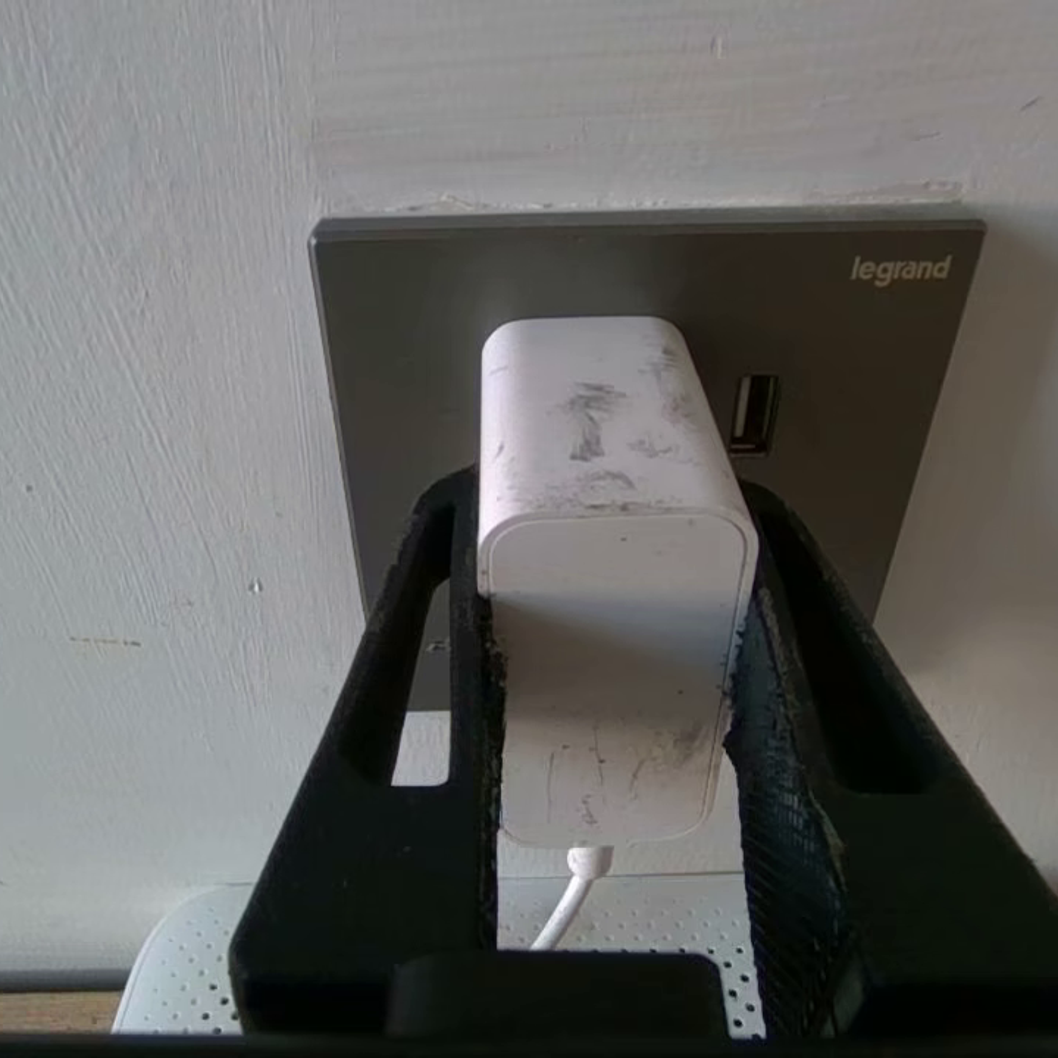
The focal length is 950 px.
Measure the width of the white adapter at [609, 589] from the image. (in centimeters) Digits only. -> 3.0
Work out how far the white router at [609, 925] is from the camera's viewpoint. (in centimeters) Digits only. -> 21.0
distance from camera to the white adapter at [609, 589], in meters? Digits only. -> 0.104
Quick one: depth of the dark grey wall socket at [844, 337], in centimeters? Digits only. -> 13.7
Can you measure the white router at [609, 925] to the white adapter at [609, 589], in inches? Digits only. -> 5.2
